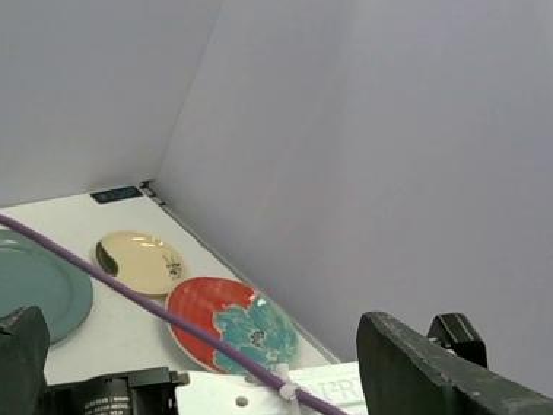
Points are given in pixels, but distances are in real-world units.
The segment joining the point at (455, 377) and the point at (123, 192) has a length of 102 centimetres.
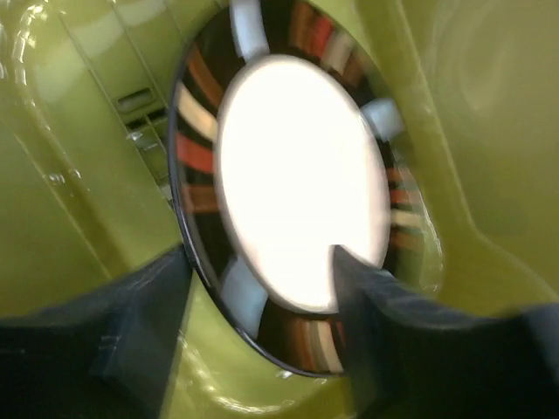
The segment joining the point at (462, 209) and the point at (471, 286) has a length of 7 centimetres.
